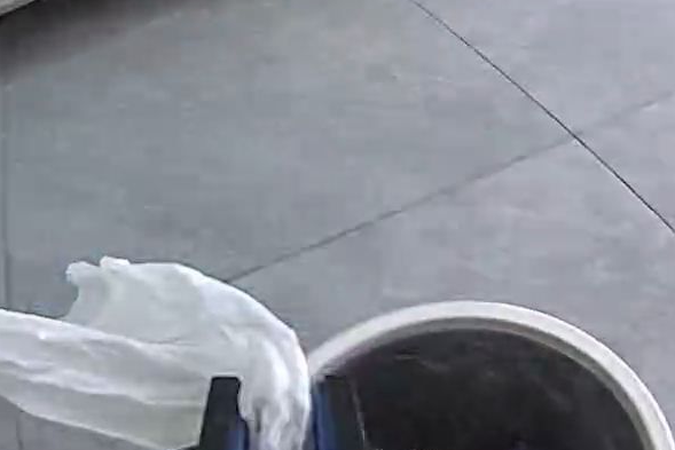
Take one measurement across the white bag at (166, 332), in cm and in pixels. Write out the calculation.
Physical size ~ 3.7 cm
Endpoints: (119, 437), (195, 271)
Apparent size = sqrt((195 - 119)**2 + (437 - 271)**2) = 183 px
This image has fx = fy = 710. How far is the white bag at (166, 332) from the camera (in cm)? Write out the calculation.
Distance = focal length * physical size / apparent size = 710 * 3.7 / 183 = 14.4 cm
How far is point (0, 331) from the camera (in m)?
0.147
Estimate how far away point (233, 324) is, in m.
0.134
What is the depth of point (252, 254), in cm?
86.1
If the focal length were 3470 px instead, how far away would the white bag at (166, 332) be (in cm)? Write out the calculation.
Distance = focal length * physical size / apparent size = 3470 * 3.7 / 183 = 70.2 cm
